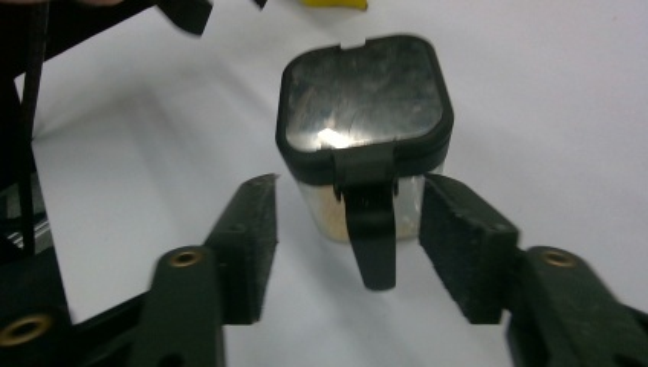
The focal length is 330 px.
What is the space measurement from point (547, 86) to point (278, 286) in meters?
0.234

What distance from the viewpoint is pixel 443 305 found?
0.562ft

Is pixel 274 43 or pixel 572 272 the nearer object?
pixel 572 272

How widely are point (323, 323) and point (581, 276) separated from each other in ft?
0.458

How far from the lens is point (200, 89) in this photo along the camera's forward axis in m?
0.320

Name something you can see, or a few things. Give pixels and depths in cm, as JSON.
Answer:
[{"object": "container", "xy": [364, 130], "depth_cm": 13.2}]

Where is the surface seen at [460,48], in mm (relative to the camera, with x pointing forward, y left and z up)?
(281, -117, 115)

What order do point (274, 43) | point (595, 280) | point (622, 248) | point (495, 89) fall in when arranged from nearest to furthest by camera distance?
point (595, 280), point (622, 248), point (495, 89), point (274, 43)

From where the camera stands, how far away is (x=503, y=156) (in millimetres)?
213

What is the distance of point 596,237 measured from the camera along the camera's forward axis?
175 mm

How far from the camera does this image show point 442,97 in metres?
0.126

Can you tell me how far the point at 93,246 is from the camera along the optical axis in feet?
0.793

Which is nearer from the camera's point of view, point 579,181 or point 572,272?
point 572,272

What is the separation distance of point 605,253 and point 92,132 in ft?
1.337

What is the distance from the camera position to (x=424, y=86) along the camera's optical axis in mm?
135

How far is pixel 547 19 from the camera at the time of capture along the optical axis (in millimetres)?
280

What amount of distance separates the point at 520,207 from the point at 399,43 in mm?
119

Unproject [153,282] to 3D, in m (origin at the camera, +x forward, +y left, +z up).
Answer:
(0.061, 0.031, -0.018)
